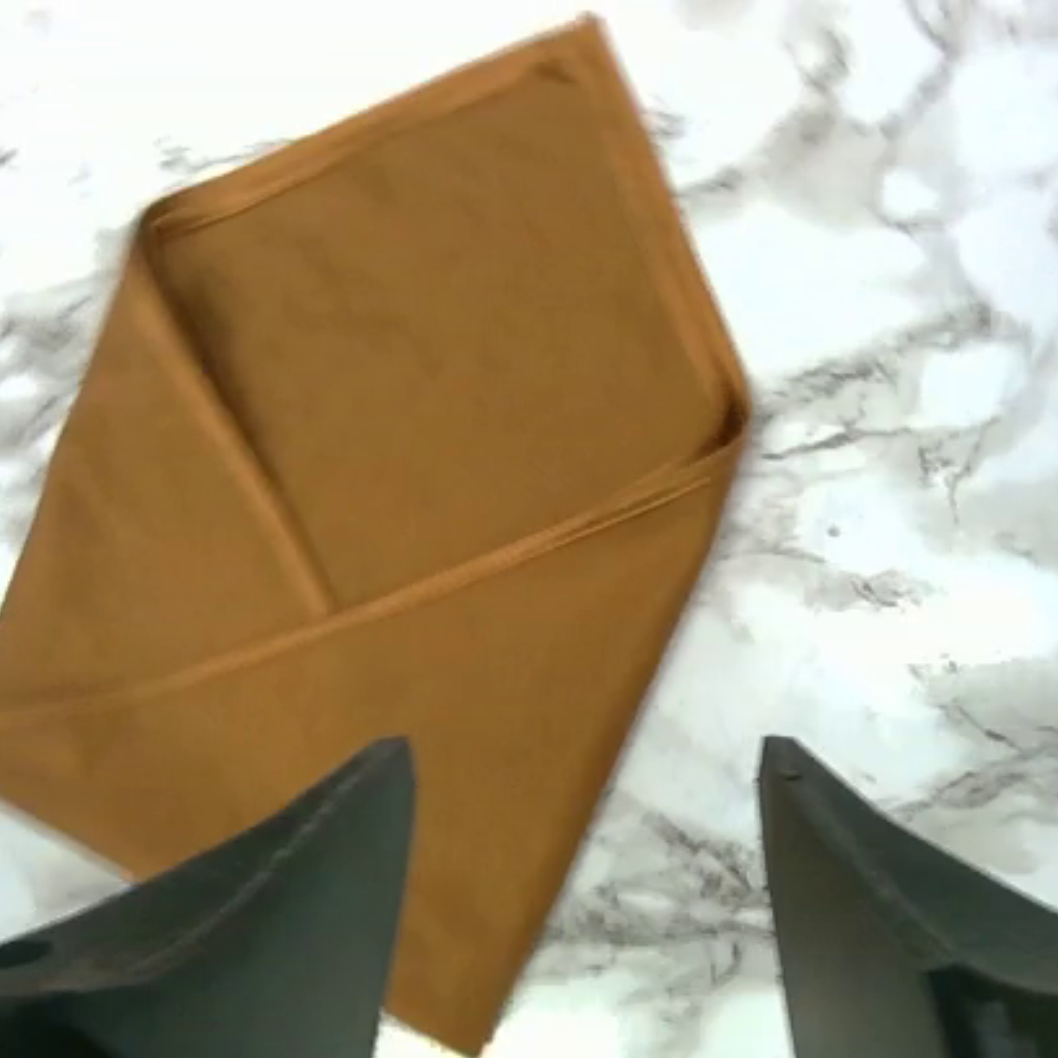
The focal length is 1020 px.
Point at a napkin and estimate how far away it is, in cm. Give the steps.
Pixel: (400, 442)
Edge pixels: (97, 346), (683, 605)
Apparent size = sqrt((683 - 97)^2 + (605 - 346)^2) = 641 px
Physical size ≈ 22.4 cm
Depth = focal length * physical size / apparent size = 1020 * 22.4 / 641 = 35.6 cm
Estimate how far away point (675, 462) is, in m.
0.342
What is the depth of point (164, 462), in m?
0.361
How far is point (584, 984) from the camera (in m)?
0.344
